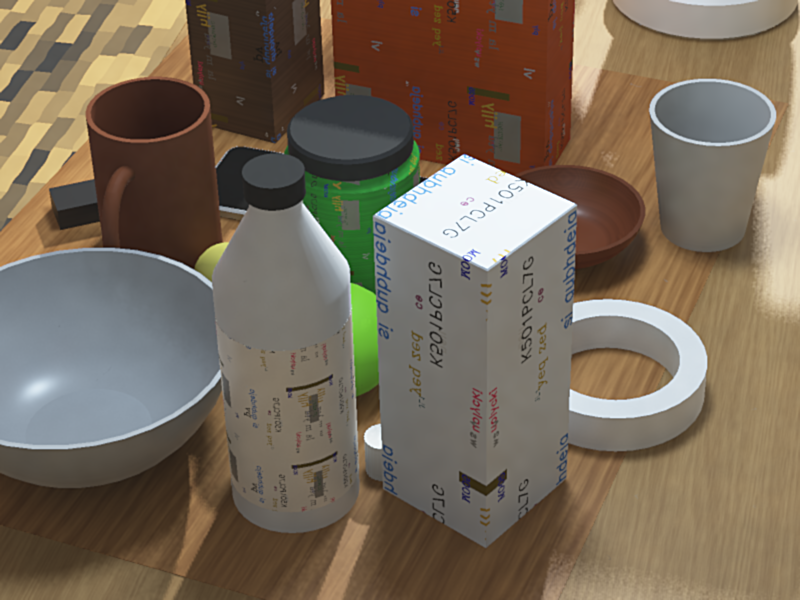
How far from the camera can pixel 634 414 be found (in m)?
1.097

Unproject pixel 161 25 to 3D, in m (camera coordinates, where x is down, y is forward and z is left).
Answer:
(-0.383, 2.815, 0.332)

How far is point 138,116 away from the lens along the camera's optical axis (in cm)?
122.9

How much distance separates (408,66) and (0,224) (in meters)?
1.238

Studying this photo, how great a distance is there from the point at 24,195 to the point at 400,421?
1524 mm

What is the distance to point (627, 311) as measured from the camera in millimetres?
1170

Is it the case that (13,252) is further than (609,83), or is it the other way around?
(609,83)

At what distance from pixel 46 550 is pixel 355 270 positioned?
0.809 ft

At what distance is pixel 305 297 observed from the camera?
3.210 ft

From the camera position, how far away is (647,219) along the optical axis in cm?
128.4

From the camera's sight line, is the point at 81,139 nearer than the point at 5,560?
No

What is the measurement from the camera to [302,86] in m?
1.377

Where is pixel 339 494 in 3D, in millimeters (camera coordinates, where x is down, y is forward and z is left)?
(102, 1062, 32)

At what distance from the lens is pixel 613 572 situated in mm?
1037

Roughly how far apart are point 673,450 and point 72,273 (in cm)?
35.6

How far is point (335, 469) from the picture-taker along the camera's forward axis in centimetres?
104.9
